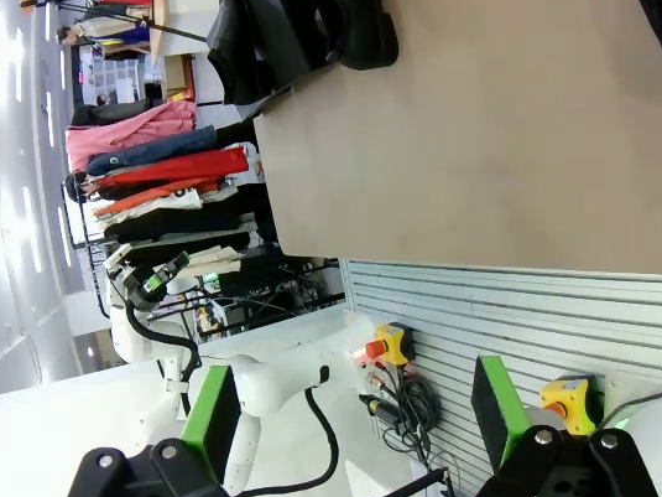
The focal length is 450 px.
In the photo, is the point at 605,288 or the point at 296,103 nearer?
the point at 605,288

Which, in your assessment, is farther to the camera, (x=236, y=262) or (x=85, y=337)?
(x=85, y=337)

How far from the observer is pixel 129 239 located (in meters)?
2.029

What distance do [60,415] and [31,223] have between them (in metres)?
3.900

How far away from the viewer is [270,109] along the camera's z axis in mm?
1094

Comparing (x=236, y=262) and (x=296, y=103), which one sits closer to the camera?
(x=296, y=103)

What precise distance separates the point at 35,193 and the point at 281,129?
15.022ft

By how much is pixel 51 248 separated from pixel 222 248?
137.74 inches

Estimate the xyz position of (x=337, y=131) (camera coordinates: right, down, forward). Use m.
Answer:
(0.011, -0.215, 0.815)

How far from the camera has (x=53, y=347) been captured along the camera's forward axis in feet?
13.815

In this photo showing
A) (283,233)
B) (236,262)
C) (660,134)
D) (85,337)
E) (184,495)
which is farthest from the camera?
(85,337)

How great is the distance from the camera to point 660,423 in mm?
423

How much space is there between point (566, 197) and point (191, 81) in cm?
553.9

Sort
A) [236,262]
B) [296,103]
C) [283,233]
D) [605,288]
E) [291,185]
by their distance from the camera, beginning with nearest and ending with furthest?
1. [605,288]
2. [296,103]
3. [291,185]
4. [283,233]
5. [236,262]

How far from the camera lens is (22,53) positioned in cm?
395.8

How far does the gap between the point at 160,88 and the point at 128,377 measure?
4844 mm

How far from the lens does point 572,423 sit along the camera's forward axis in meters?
0.543

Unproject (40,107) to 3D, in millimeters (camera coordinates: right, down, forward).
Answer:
(-3637, -1728, 4588)

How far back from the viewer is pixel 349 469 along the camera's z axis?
50.99 inches

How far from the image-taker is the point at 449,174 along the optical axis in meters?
0.575

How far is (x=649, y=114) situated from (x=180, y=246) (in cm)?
220.2

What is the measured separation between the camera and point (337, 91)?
0.779 m

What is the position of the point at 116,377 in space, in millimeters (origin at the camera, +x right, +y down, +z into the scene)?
(-689, 413, 1295)
